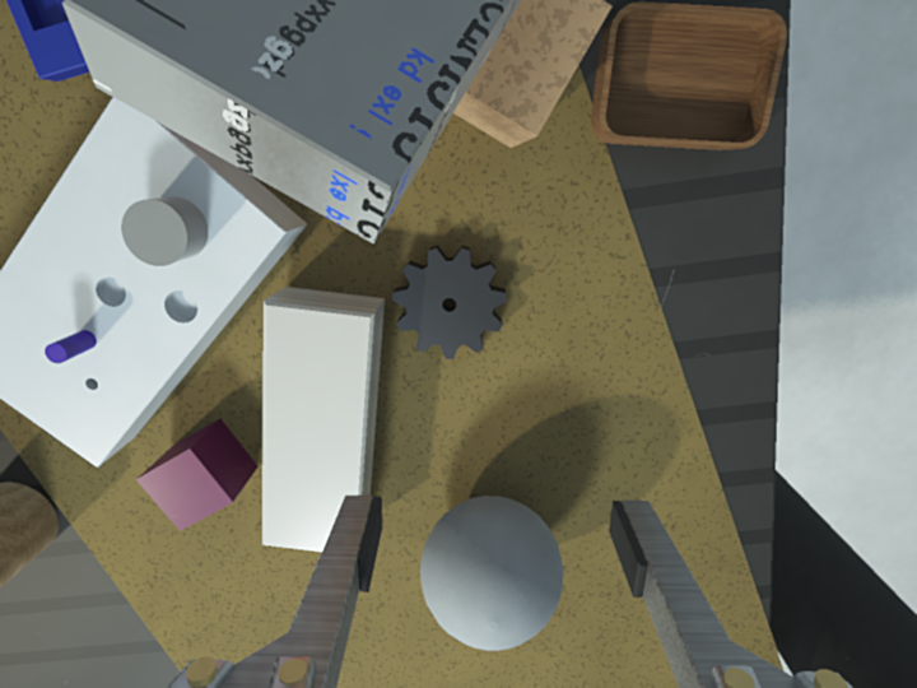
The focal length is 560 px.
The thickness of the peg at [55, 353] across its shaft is 0.9 cm.
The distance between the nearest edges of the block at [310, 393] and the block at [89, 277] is 1.0 cm.
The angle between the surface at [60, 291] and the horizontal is 0 degrees.
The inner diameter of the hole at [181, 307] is 1.4 cm.
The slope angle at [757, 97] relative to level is 89 degrees.
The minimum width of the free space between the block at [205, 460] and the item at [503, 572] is 9.1 cm.
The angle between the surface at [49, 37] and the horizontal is 0 degrees.
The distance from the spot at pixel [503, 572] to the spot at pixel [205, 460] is 14.3 cm.
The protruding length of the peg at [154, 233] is 1.7 cm.
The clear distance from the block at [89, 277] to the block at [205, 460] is 1.7 cm.
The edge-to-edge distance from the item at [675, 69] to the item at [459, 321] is 6.8 cm.
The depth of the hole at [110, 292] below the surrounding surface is 0.5 cm.
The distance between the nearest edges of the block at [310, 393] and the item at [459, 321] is 0.5 cm.
